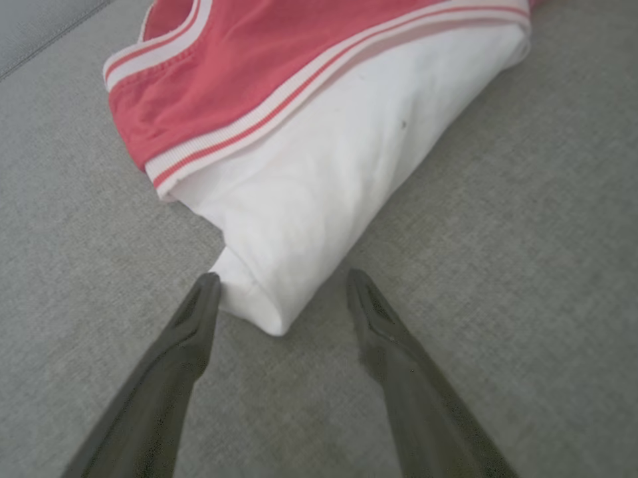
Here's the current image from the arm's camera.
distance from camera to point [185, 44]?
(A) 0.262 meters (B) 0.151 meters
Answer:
(B) 0.151 meters
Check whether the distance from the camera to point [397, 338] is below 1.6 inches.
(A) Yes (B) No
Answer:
(B) No
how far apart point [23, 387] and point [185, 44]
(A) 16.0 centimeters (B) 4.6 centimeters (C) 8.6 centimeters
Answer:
(A) 16.0 centimeters
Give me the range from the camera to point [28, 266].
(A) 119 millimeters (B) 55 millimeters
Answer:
(A) 119 millimeters
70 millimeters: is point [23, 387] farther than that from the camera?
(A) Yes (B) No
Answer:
(A) Yes
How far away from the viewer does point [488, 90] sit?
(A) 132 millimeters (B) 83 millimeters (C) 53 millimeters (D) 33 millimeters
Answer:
(A) 132 millimeters
